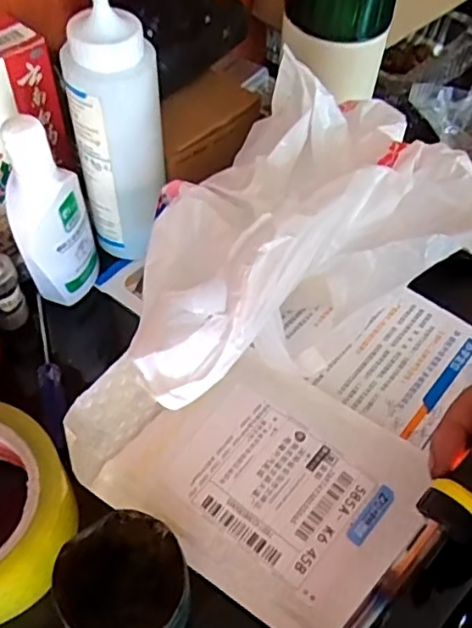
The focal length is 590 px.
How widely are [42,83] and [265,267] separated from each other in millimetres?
229

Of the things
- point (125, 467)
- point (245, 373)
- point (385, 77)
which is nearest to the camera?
point (125, 467)

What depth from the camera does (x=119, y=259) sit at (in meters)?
0.426

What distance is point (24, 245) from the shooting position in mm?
352

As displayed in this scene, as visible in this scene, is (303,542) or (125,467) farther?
(125,467)

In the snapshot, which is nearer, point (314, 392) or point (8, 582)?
point (8, 582)

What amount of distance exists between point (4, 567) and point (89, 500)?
0.067m

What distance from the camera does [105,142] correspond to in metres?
0.353

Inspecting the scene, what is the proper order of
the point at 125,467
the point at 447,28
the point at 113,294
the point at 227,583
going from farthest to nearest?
the point at 447,28 > the point at 113,294 > the point at 125,467 > the point at 227,583

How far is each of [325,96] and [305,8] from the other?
83 millimetres

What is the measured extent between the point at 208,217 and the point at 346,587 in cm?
20.1

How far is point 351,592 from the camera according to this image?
0.275m

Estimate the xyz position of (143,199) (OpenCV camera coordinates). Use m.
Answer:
(-0.059, -0.072, 0.391)

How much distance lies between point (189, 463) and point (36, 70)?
0.807 feet

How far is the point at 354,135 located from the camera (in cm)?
32.1

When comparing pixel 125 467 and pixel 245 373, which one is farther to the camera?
pixel 245 373

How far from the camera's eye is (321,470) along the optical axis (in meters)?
0.311

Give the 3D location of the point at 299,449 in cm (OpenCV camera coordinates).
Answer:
(3.5, 7.5, 31.8)

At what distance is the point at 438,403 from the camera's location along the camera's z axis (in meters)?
0.357

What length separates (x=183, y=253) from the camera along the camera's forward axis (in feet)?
1.034

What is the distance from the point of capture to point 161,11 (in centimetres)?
38.4

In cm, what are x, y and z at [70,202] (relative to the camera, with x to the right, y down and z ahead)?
(-9.6, -6.4, 35.6)

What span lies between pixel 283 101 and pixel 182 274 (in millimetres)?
123
